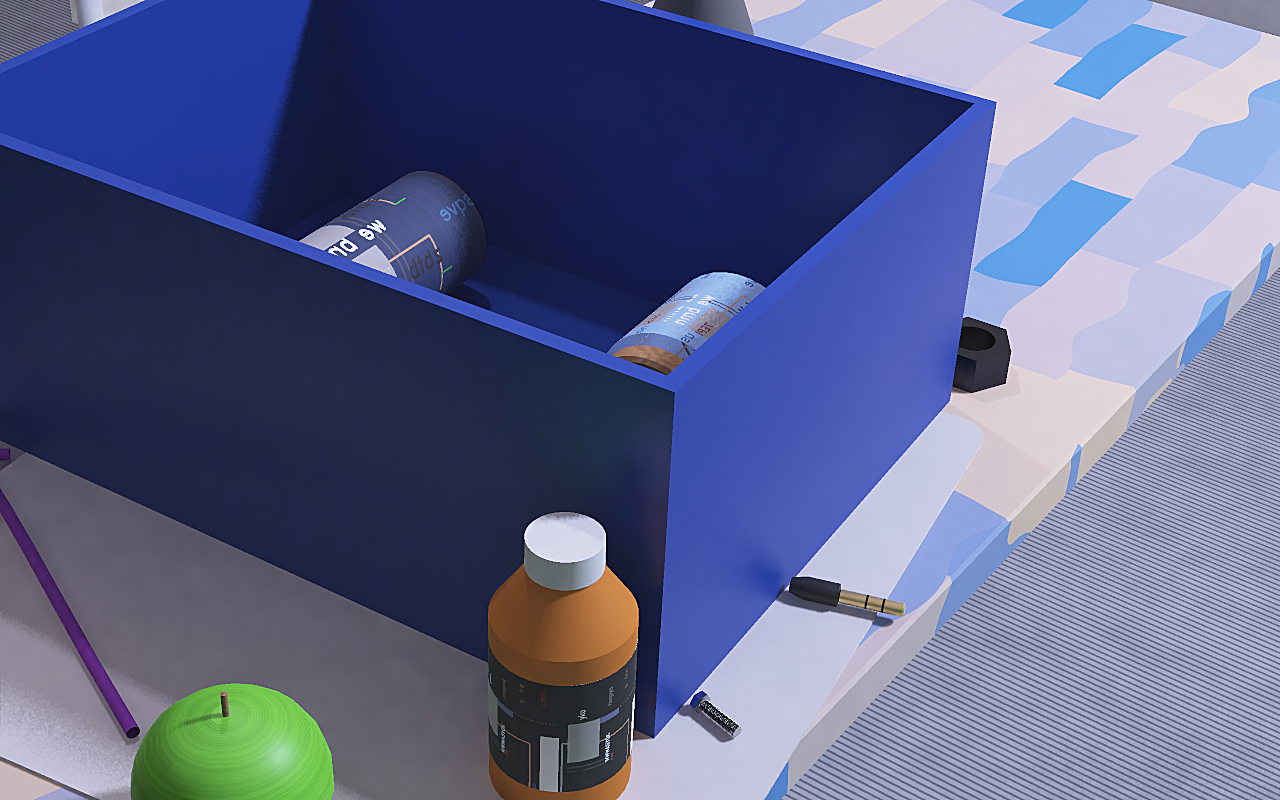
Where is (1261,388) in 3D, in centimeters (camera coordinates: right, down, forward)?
(86.1, -1.6, 266.4)

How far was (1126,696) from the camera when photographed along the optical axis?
6.982 feet

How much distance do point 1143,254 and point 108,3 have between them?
1342 millimetres

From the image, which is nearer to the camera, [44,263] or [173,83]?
[44,263]

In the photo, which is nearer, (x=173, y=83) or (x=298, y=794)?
(x=298, y=794)

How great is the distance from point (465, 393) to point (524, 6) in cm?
33.9

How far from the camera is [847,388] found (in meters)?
0.853

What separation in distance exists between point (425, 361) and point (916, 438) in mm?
315

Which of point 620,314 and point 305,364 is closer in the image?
point 305,364

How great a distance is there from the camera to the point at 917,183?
846 millimetres

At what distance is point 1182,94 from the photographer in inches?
52.59

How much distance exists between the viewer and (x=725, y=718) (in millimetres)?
787

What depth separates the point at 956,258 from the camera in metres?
0.931

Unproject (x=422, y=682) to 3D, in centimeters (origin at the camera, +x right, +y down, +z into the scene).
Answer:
(-9.1, 11.9, 80.7)

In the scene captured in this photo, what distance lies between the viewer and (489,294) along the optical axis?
1066mm

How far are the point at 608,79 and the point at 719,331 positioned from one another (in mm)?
322

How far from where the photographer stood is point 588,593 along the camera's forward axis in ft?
2.306
